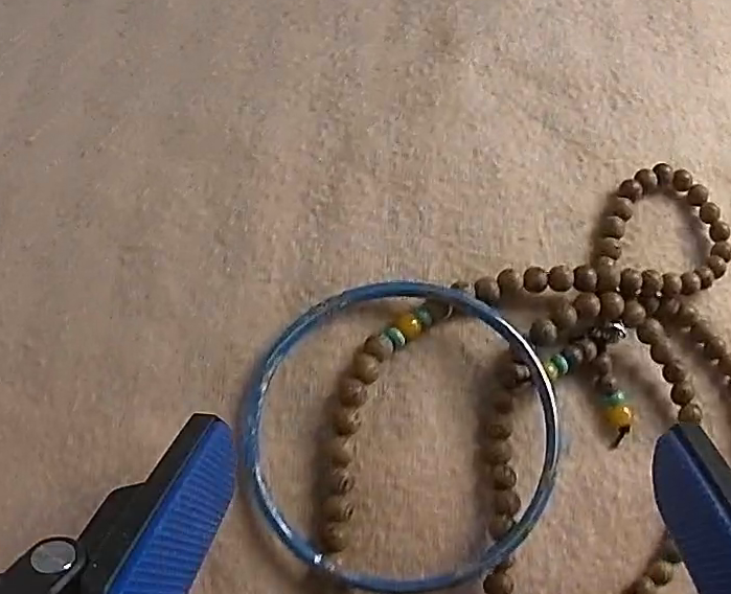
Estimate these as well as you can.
Question: Along the viewing direction, how far away is the surface at (643, 419)? Tell me briefly.
Answer: Somewhere near 15.3 cm.

Question: What's the distance between the surface at (643, 419) and the surface at (299, 500)? Tell me briefly.
Answer: I get 8.8 cm.

Question: Calculate the distance from the surface at (403, 456) to the surface at (543, 76). Tell me briefly.
Answer: Around 11.7 cm, point to point.

Question: Determine whether the surface at (86, 264) is located at a distance greater than 23 cm from the camera.
Answer: no

Question: Is the surface at (243, 153) more in the foreground than the surface at (99, 435)?
Answer: no

Question: What's the distance between the surface at (243, 153) and the surface at (86, 264)? Tell me briefly.
Answer: ~4.9 cm

